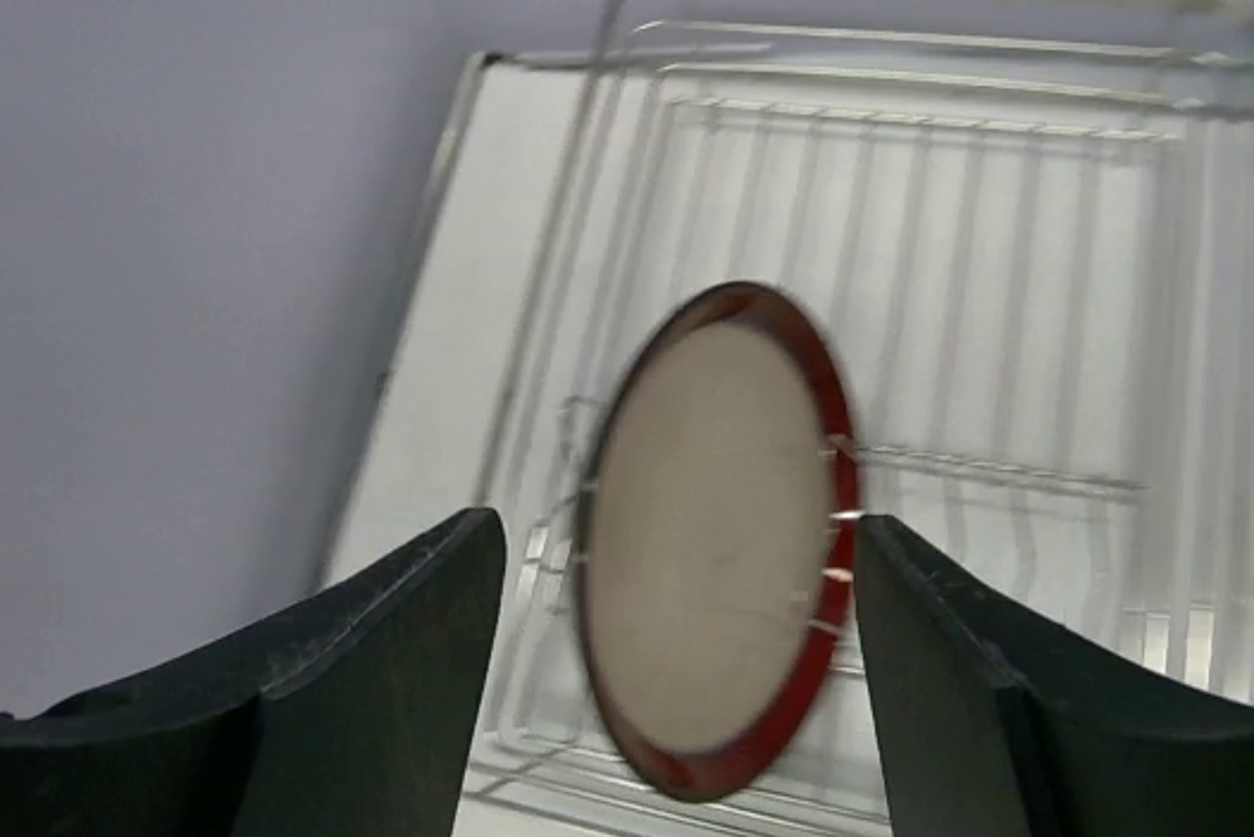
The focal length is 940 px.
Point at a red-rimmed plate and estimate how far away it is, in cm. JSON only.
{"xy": [718, 492], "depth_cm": 38.0}
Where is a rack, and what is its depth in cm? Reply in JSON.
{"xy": [1012, 218], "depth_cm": 51.2}
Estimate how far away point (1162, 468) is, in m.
0.462
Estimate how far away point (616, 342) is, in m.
0.532
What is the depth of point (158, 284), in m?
0.414
